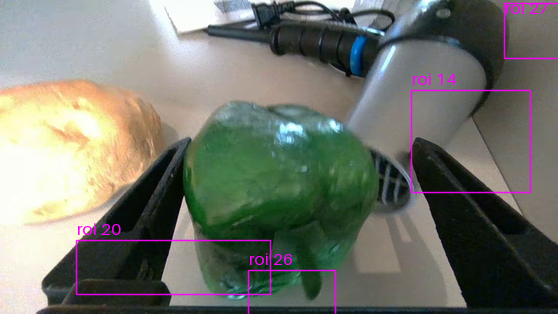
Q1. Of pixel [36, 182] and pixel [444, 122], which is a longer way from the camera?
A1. pixel [444, 122]

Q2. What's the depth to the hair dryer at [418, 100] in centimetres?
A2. 15.1

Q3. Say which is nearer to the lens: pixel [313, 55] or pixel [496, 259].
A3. pixel [496, 259]

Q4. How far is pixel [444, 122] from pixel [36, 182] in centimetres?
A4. 20.1

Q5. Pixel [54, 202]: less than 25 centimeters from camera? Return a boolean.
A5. True

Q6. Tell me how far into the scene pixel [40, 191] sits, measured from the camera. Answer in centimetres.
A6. 12.0

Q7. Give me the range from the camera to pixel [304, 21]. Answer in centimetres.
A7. 27.7

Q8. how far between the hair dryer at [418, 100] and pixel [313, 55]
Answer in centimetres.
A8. 15.1

